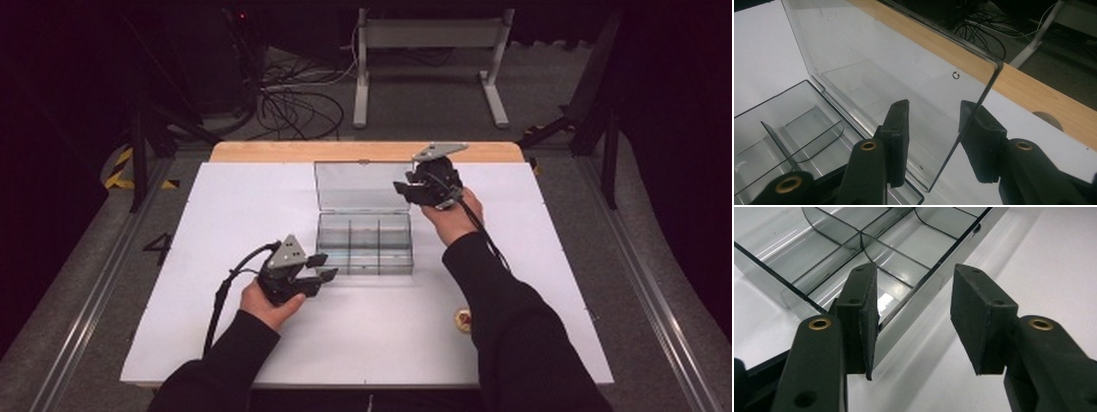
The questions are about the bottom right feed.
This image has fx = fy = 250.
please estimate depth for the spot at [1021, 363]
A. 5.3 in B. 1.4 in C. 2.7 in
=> C
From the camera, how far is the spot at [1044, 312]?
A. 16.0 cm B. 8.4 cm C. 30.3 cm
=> A
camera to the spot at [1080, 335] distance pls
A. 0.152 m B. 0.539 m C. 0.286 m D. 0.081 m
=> A
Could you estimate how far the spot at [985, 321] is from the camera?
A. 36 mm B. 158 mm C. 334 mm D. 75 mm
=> D
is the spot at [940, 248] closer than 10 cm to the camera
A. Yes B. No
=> B
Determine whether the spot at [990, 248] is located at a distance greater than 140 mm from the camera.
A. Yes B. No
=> A
